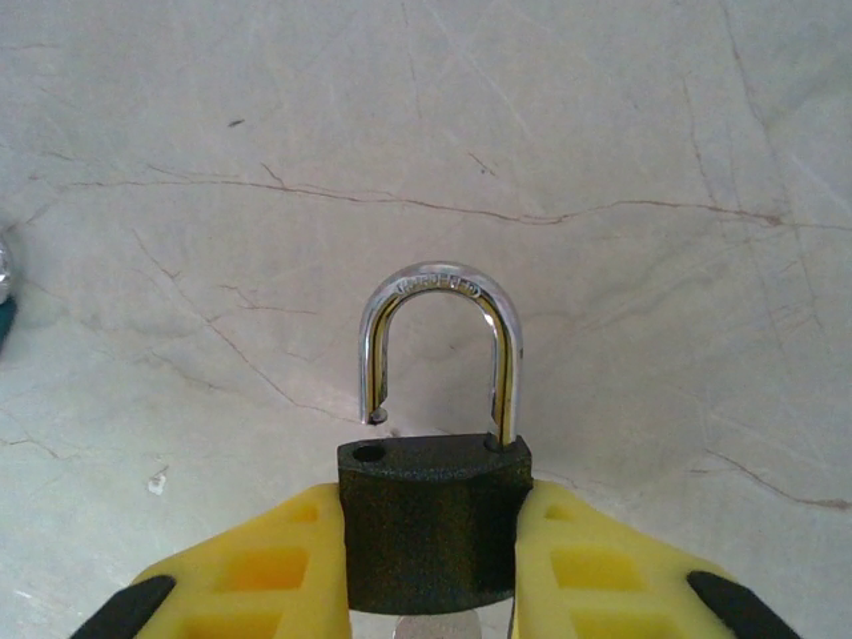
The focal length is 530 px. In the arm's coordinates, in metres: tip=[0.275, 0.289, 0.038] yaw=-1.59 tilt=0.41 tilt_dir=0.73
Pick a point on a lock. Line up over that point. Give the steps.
Lock: pixel (429, 525)
Going straight down, the gripper lands at: (428, 518)
Gap right in the image ≈ 0.003 m
Gap up in the image ≈ 0.006 m
Image right, in the arm's axes = (cos(yaw), sin(yaw)) = (cos(-1.59), sin(-1.59)) = (-0.019, -1.000)
Image up, in the arm's axes = (-sin(yaw), cos(yaw)) = (1.000, -0.019)
Move = gap right × image right + gap up × image up = 0.003 × (-0.019, -1.000) + 0.006 × (1.000, -0.019) = (0.006, -0.003) m
New position = tip + move = (0.275, 0.289) + (0.006, -0.003) = (0.281, 0.286) m
Distance to move = √(0.006² + (-0.003)²) = 0.007 m
Lined up to begin with (within 0.02 m)? 0.007 < 0.02, so yes
